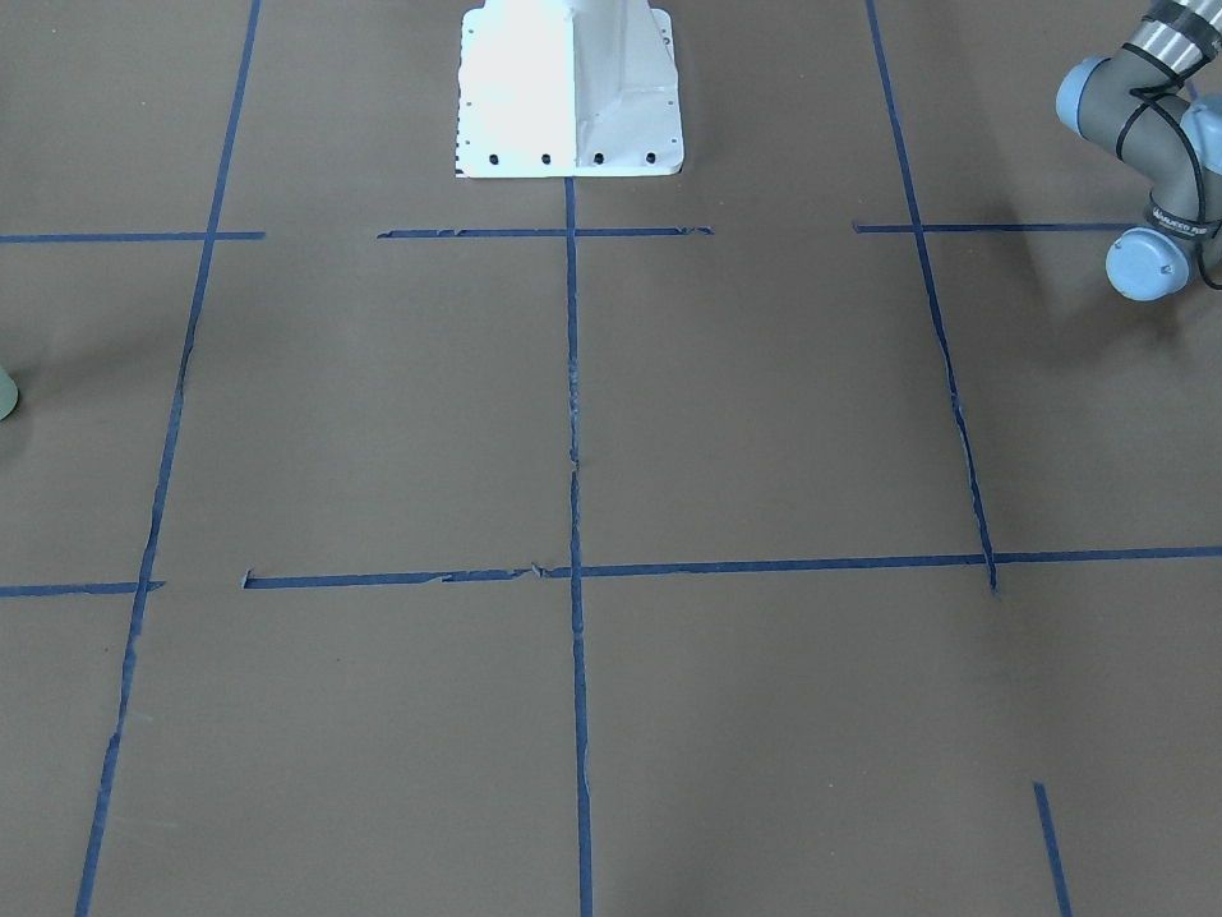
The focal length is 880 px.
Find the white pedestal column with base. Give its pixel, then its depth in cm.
(547, 88), 99.5 cm
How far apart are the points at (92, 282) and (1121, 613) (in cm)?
110.4
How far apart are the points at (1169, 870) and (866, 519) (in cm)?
38.8
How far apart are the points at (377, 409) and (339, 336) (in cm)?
10.0
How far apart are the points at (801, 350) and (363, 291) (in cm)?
47.8
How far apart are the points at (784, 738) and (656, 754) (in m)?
0.114
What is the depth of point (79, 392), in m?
0.890
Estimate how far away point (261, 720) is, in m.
0.770
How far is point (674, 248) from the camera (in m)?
0.993
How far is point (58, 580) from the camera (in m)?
0.810
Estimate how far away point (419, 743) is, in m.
0.767
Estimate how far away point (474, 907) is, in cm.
72.0
